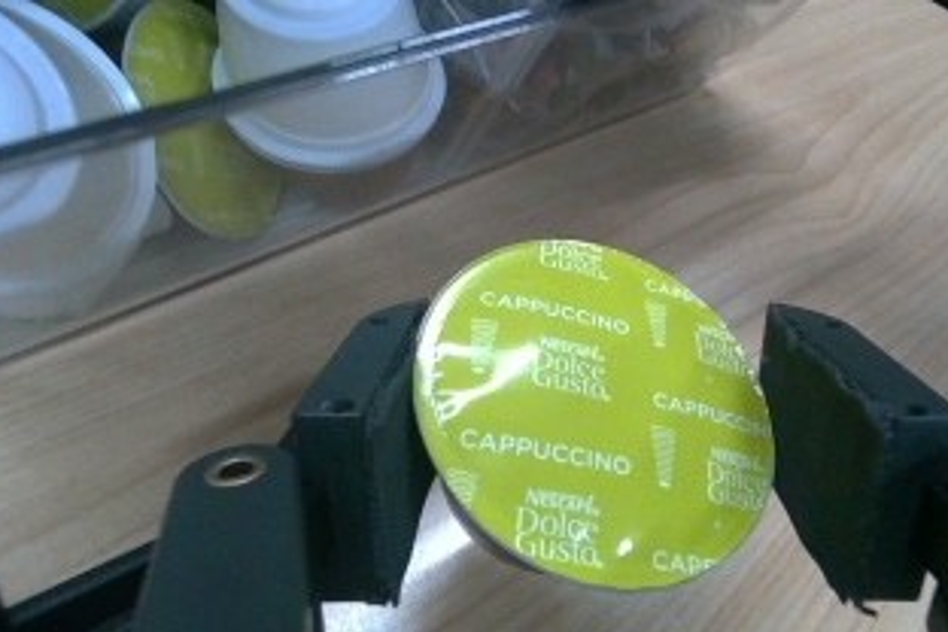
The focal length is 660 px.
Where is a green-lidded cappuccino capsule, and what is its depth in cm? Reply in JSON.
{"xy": [539, 350], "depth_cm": 8.1}
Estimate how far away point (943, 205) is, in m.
0.242
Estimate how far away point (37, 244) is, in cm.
11.2
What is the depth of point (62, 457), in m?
0.141
